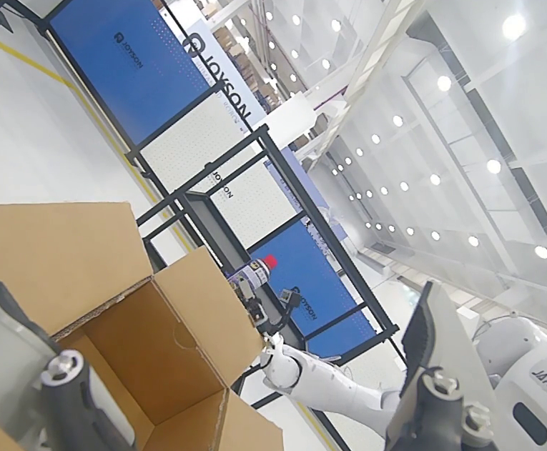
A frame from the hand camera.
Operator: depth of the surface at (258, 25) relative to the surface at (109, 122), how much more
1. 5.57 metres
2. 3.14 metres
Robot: 2
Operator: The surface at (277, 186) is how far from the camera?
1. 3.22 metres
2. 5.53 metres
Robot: 1
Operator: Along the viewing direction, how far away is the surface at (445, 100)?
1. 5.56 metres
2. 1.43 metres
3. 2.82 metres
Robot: 1
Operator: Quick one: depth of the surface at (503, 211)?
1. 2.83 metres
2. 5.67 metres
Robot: 2
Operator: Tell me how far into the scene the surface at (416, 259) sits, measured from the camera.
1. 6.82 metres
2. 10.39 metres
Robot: 1
